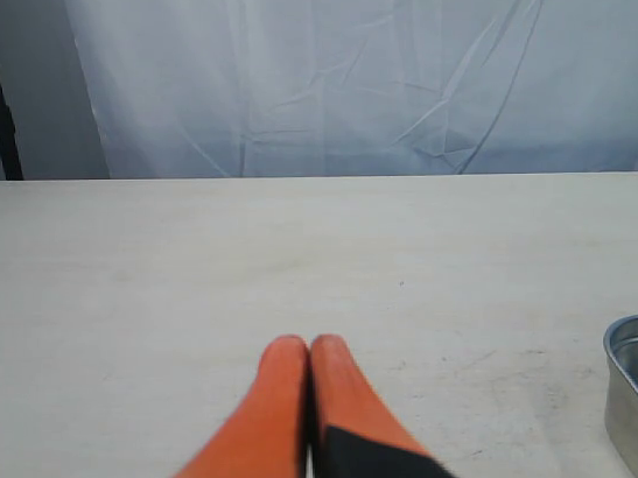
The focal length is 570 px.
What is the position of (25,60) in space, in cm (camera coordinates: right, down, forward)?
(-35.2, -21.5, 68.1)

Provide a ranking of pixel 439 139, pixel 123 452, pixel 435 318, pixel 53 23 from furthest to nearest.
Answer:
pixel 439 139 > pixel 53 23 > pixel 435 318 > pixel 123 452

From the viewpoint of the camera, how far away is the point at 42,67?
0.686m

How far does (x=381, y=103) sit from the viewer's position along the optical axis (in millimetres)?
723

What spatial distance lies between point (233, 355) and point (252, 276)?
0.340ft

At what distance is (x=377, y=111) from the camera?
2.388 ft

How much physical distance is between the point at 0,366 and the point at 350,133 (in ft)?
1.582

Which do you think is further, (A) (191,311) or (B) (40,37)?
(B) (40,37)

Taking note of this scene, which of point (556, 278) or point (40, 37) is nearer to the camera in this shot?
point (556, 278)

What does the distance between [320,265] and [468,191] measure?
23.0cm

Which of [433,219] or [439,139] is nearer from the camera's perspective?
[433,219]

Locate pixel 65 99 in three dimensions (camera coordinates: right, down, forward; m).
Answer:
(-0.315, -0.174, 0.708)

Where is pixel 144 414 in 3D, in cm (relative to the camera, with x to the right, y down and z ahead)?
(-11.2, 11.2, 37.0)

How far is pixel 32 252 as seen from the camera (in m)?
0.552

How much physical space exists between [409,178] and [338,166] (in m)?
0.110

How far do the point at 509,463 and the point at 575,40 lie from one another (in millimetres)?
540

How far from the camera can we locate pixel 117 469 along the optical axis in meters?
0.334

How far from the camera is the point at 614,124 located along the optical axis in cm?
74.0

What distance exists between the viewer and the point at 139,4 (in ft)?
2.140

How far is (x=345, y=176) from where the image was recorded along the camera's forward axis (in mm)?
771

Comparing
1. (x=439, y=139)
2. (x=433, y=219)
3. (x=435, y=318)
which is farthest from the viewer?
(x=439, y=139)

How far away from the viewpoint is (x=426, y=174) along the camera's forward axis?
2.525 feet
